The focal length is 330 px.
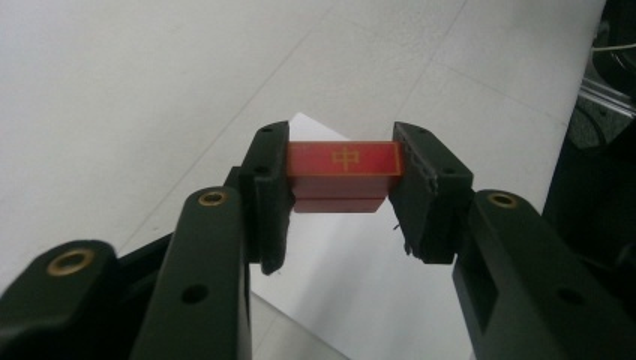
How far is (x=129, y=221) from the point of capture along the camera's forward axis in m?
0.18

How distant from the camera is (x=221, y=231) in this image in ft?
0.21

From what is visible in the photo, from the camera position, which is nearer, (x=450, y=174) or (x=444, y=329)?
(x=450, y=174)

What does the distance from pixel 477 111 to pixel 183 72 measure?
0.21 meters

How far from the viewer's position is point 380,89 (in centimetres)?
23.4

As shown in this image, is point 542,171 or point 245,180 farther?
point 542,171

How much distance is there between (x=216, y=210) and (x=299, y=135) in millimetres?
148

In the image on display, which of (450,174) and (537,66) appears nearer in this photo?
(450,174)

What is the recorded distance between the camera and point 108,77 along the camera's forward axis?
22.7cm

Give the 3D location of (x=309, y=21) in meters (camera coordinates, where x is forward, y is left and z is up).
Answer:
(0.259, 0.007, 0.127)

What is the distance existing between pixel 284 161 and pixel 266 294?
11.2cm

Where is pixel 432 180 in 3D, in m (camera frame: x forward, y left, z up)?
(0.070, -0.025, 0.000)

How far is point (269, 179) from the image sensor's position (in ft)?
0.23

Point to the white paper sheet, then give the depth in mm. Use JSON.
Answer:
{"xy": [338, 254], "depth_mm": 181}

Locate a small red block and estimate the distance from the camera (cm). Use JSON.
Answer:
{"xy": [342, 174], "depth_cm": 8.2}

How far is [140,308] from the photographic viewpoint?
6.1 cm

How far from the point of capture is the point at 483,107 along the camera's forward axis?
0.23 meters

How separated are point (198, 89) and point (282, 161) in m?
0.17

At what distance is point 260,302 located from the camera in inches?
6.68
